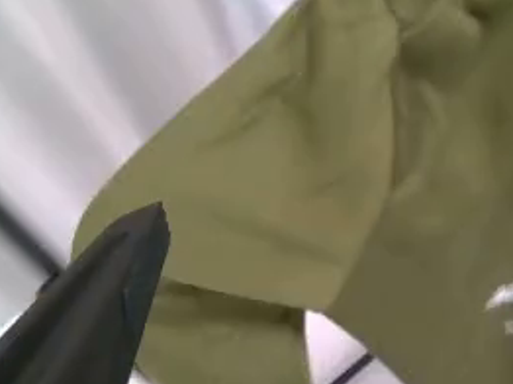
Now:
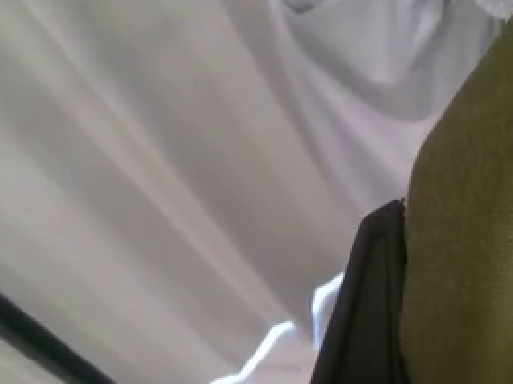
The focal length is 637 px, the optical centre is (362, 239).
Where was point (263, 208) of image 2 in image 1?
[167, 91]
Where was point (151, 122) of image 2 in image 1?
out of view
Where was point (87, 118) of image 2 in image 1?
out of view
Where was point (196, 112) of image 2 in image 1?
out of view
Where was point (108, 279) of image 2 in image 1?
out of view
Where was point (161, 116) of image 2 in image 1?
out of view
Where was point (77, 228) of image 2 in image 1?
out of view
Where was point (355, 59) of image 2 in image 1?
out of view
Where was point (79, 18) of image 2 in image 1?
out of view
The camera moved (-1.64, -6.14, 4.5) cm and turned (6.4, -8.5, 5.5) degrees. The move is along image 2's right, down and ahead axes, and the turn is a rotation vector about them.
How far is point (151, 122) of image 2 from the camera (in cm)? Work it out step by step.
Same point in image 1: out of view, so can't triangulate
Depth ≈ 108.3 cm
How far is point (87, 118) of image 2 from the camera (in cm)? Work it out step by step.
Same point in image 1: out of view, so can't triangulate
Depth ≈ 102.1 cm
